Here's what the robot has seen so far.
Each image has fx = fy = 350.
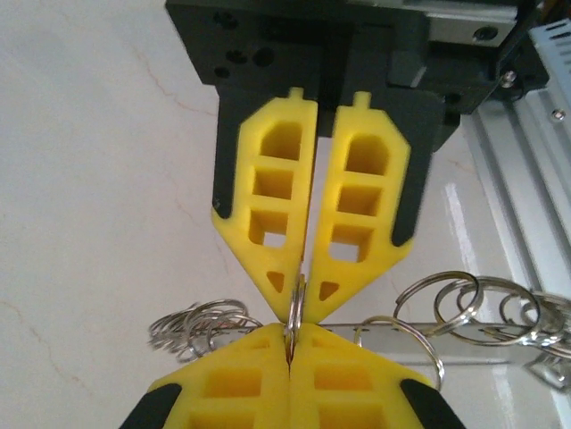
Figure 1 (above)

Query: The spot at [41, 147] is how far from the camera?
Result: In camera coordinates, the spot at [41, 147] has a depth of 0.39 meters.
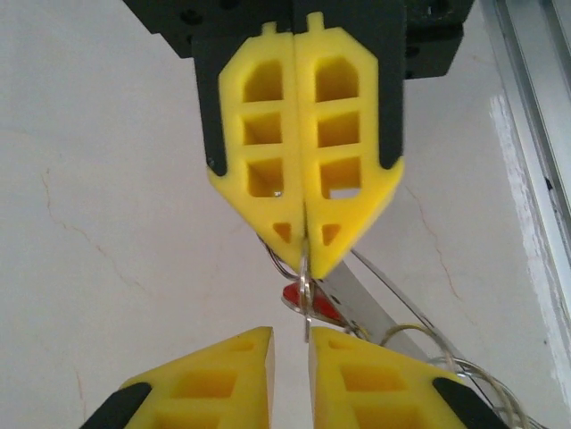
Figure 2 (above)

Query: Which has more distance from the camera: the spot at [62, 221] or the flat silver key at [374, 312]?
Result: Seen from the camera, of the flat silver key at [374, 312] and the spot at [62, 221] the further one is the spot at [62, 221].
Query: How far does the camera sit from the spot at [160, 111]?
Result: The camera sees the spot at [160, 111] at a depth of 0.38 meters.
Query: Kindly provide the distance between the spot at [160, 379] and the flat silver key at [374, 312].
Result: The vector from the spot at [160, 379] to the flat silver key at [374, 312] has a length of 0.23 meters.
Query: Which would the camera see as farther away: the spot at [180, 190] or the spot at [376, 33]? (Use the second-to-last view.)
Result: Of the spot at [180, 190] and the spot at [376, 33], the more remote from the camera is the spot at [180, 190].
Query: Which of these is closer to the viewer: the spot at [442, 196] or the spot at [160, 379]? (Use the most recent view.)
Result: Between the spot at [442, 196] and the spot at [160, 379], the one that comes first in depth is the spot at [160, 379].
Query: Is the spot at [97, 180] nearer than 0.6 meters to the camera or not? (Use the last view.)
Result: Yes.
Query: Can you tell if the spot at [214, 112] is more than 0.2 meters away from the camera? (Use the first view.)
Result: Yes.
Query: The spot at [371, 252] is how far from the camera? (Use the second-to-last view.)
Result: From the look of it, the spot at [371, 252] is 0.09 meters from the camera.
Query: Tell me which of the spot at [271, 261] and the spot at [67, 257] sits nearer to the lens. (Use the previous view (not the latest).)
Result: The spot at [271, 261] and the spot at [67, 257] differ in depth, and the closer of them is the spot at [271, 261].
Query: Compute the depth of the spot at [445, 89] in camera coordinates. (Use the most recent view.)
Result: The spot at [445, 89] appears at a camera distance of 0.29 meters.
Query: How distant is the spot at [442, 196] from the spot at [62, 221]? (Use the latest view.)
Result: Between the spot at [62, 221] and the spot at [442, 196], the distance is 0.39 meters.
